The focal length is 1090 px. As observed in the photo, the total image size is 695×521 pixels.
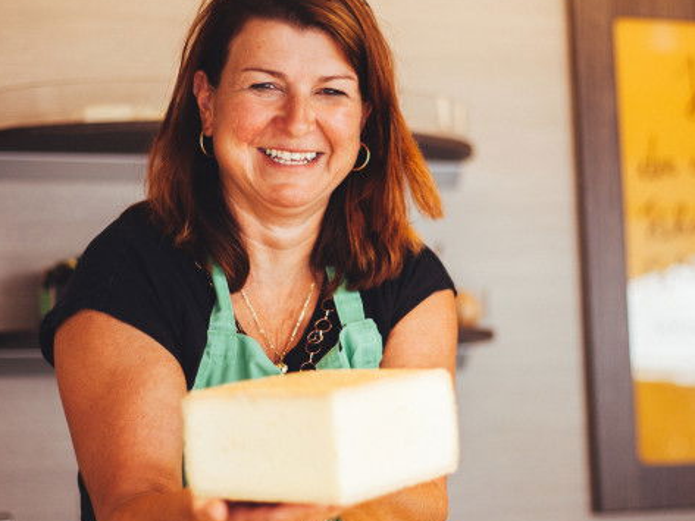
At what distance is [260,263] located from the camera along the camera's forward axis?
1091mm

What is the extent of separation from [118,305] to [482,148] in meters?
1.06

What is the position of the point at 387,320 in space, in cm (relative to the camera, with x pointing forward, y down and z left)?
(110, 6, -4)

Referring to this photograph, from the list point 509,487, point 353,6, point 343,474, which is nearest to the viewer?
point 343,474

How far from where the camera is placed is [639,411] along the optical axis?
1936 mm

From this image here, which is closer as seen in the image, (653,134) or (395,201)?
(395,201)

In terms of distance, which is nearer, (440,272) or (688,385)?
(440,272)

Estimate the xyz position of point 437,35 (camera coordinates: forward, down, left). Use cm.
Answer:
(189, -39, -15)

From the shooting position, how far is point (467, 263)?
1.87 metres

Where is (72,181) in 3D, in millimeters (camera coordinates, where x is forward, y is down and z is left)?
(1699, -123, 426)

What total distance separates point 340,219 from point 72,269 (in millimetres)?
547

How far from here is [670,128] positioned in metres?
1.99

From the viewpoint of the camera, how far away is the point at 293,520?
2.05ft

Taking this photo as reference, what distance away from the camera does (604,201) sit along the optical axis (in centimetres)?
194

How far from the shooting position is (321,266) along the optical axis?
111 centimetres

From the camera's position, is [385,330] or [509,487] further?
[509,487]

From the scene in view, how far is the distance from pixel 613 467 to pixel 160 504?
1290 millimetres

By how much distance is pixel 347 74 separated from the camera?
3.34 ft

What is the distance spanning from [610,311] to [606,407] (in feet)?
0.56

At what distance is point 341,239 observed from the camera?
111 cm

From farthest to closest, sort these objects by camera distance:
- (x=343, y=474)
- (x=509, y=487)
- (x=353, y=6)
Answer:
(x=509, y=487) → (x=353, y=6) → (x=343, y=474)

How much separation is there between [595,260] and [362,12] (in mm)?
1017

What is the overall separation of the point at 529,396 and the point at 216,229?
973 millimetres
